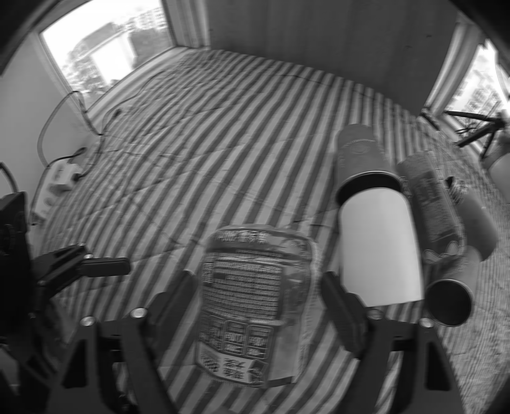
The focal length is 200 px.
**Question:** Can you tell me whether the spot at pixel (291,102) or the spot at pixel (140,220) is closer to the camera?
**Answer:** The spot at pixel (140,220).

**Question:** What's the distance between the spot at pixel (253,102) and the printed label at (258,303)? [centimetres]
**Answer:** Approximately 29 cm.

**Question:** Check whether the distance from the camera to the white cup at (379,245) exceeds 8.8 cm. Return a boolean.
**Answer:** True

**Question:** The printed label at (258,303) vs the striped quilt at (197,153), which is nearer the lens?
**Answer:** The printed label.

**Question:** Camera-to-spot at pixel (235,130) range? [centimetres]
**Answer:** Approximately 25 cm.

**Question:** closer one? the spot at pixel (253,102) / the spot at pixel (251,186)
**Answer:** The spot at pixel (251,186).

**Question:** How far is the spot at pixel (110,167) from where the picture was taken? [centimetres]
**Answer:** Approximately 24 cm.

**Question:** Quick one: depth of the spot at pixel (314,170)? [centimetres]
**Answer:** Approximately 22 cm.

